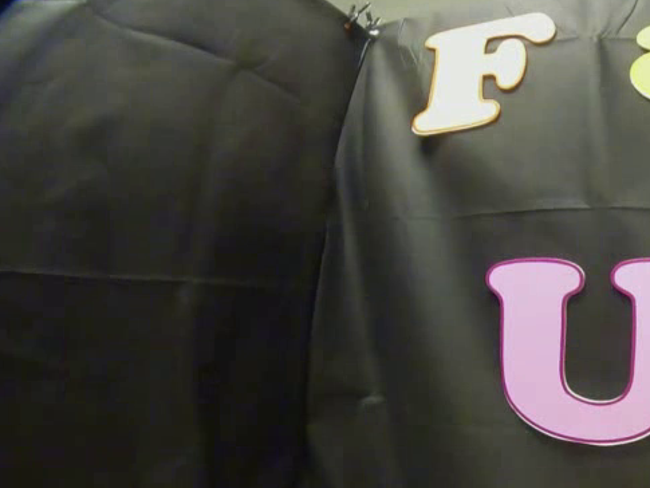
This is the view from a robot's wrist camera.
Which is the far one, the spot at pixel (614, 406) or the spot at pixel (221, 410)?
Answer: spot at pixel (221, 410)
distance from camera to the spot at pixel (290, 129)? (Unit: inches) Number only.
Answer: 28.6
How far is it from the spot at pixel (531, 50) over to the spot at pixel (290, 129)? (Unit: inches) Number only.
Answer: 17.7
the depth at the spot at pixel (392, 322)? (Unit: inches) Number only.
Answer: 27.5
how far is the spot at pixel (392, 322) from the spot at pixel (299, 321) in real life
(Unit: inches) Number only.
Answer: 6.3
